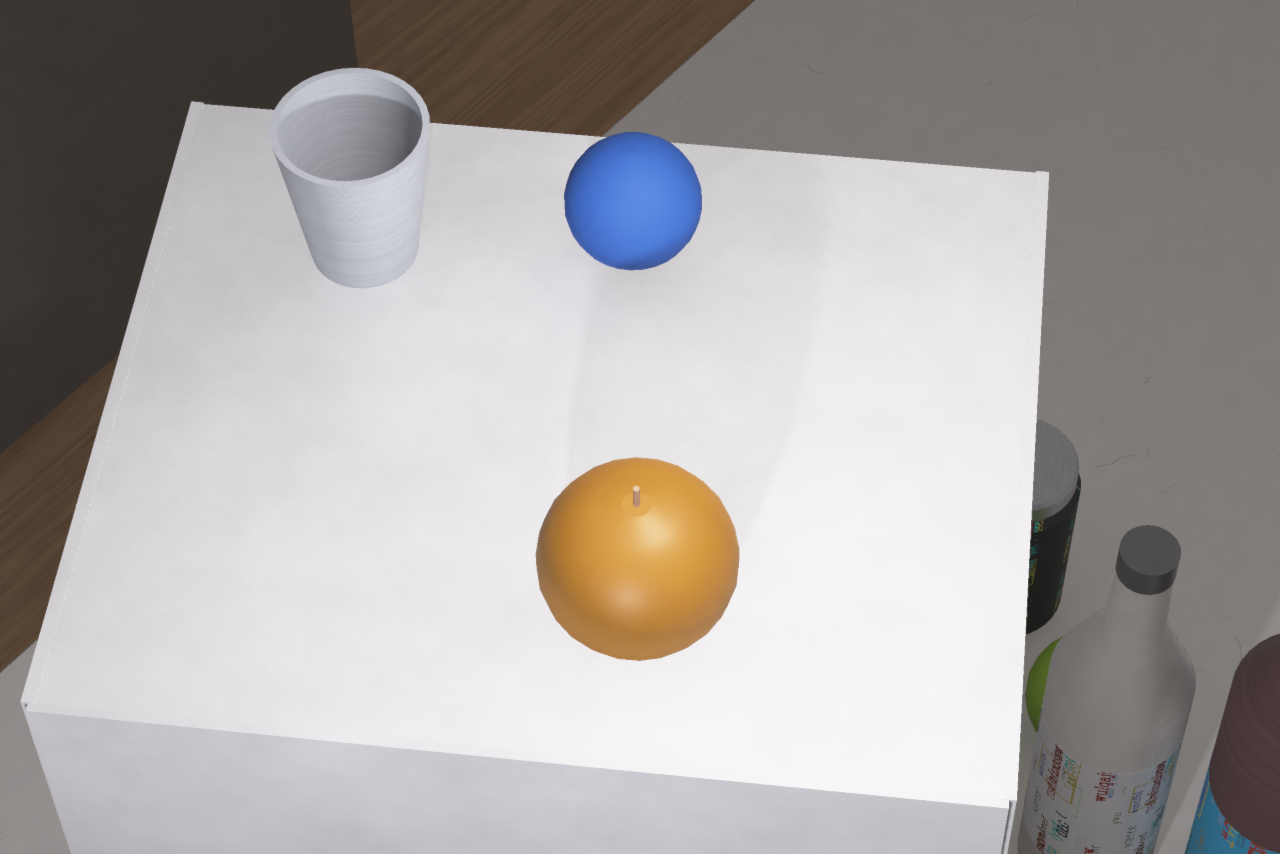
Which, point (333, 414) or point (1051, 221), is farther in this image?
point (1051, 221)

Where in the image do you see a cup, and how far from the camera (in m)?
[353,146], 1.265 m

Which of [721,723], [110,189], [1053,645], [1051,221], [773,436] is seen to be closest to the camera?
[721,723]

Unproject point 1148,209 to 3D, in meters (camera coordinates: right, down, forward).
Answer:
(0.338, -0.145, 2.001)

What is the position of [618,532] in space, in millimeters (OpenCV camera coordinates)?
(-8, 39, 1106)

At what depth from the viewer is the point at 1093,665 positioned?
5.021 ft

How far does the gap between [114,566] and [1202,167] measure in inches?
41.29

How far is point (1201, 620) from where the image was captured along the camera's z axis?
1.805 meters

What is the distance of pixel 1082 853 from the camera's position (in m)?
1.641

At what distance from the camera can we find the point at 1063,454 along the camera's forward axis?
1.713 metres

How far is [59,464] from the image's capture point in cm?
289.7

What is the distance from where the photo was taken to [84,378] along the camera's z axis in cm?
294.7

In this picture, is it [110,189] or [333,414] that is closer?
[333,414]

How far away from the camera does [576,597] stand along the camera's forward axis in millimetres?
1111

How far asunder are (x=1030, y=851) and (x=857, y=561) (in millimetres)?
550

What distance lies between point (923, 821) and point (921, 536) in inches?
4.74

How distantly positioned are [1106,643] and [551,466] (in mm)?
423

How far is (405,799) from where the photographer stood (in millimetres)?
1163
